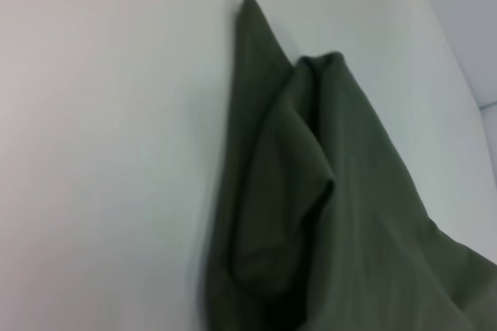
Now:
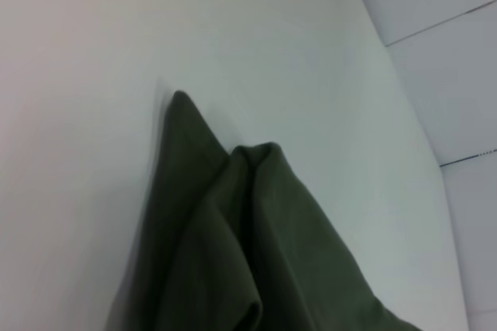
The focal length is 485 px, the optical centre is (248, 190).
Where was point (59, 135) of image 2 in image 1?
[155, 25]
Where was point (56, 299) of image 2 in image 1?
[168, 168]
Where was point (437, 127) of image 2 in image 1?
[477, 67]
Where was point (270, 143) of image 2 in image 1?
[332, 53]
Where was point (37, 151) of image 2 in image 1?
[139, 37]
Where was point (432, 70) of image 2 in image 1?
[472, 6]
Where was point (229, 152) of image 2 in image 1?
[293, 64]
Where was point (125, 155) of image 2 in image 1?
[208, 53]
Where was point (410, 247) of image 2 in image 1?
[454, 181]
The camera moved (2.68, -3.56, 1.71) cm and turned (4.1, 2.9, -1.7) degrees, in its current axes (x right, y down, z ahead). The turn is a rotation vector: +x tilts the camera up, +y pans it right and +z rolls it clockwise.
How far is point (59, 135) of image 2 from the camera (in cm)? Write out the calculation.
Same point in image 1: (155, 25)
Lens distortion: small
With the camera's turn undone = (155, 25) rotated by (-4.1, -2.9, 1.7) degrees = (136, 58)
Parallax in x = 136 - 59 = 77 px
Pixels from centre = 136 - 248 = -112 px
Depth = (focal length · move right - pixels from centre · move ahead) / parallax = (485 · 2.68 - (-112) · 1.71) / 77 = (1299.8 - (-191.52)) / 77 = 1491.32 / 77 = 19.4 cm
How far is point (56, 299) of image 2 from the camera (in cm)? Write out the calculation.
Same point in image 1: (168, 168)
Lens distortion: small
With the camera's turn undone = (168, 168) rotated by (-4.1, -2.9, 1.7) degrees = (143, 200)
Parallax in y = 200 - 299 = -99 px
Pixels from centre = 200 - 190 = 10 px
Depth = (focal length · move down - pixels from centre · move ahead) / parallax = (485 · (-3.56) - 10 · 1.71) / (-99) = (-1726.6 - 17.1) / (-99) = -1743.7 / (-99) = 17.6 cm
